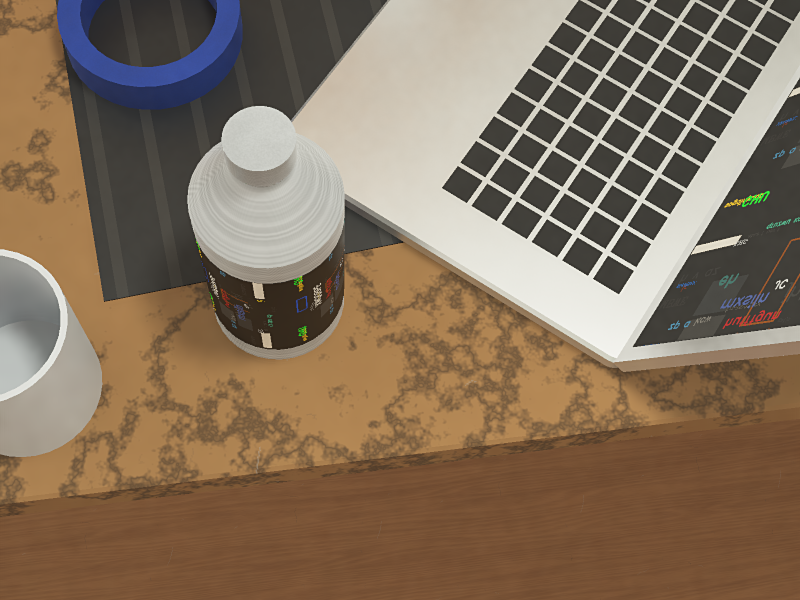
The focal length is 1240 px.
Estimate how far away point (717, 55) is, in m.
0.710
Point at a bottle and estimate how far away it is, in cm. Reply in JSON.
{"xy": [270, 235], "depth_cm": 52.4}
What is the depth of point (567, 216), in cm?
66.7
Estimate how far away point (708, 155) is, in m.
0.686
